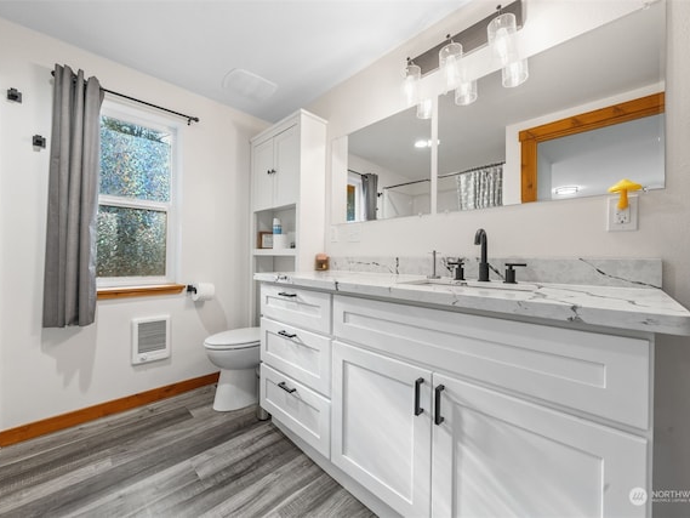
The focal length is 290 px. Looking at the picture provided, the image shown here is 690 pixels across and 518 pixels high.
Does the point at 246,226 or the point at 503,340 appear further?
the point at 246,226

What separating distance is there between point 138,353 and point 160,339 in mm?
154

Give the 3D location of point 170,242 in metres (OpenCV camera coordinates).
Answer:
(-1.38, -0.13, 2.18)

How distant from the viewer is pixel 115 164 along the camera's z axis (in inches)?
76.5

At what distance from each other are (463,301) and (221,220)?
2.12 m

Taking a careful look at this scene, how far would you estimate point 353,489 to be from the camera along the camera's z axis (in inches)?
48.4

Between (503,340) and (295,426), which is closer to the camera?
(503,340)

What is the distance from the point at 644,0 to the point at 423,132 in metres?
0.88

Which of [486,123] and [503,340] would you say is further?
[486,123]

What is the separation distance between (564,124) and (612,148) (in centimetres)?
20

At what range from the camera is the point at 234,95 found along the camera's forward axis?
2245 mm

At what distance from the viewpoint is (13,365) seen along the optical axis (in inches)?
58.4

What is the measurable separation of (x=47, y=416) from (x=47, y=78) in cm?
198

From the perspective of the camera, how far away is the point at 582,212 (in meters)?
1.19

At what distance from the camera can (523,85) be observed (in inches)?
52.7

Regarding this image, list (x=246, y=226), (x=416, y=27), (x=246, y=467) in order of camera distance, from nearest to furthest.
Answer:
(x=246, y=467)
(x=416, y=27)
(x=246, y=226)

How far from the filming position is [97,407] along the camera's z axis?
174cm

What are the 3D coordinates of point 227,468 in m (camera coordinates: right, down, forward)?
(-0.57, 1.01, 1.35)

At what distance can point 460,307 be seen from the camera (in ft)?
2.85

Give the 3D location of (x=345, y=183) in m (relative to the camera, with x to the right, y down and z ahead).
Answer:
(-0.01, -0.56, 2.11)

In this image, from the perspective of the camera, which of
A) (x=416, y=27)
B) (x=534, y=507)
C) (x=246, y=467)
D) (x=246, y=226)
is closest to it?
(x=534, y=507)

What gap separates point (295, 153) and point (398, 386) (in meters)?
1.76

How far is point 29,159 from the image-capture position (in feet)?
5.02
